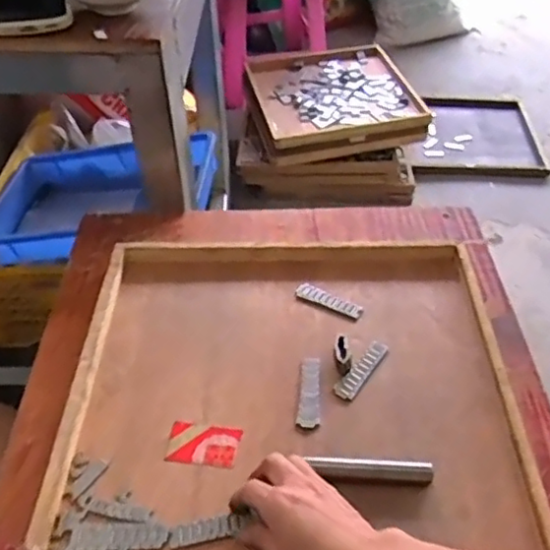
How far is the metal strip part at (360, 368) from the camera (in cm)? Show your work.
Edges: (383, 344), (339, 398)
Real size ≈ 6.9 cm
Size in pixels = √((383 − 339)² + (398 − 344)²) = 70 px
Focal length ≈ 630 px
Depth = focal length × real size / size in pixels = 630 × 6.9 / 70 = 62.1 cm
